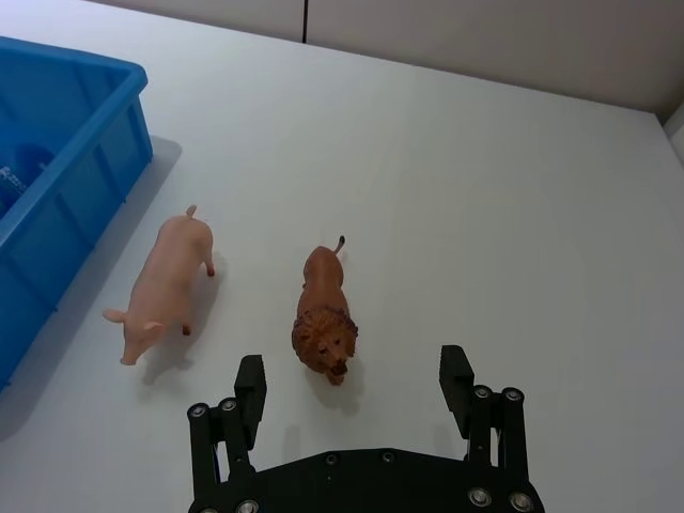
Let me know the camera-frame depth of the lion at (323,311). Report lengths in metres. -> 0.203 m from the camera.
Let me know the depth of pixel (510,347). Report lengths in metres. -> 0.274 m from the camera.
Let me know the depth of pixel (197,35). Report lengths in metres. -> 0.465 m from the camera.
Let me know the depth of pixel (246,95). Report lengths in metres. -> 0.409 m from the camera.
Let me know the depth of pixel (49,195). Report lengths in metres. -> 0.220 m from the camera.
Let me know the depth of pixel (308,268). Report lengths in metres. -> 0.244 m from the camera.
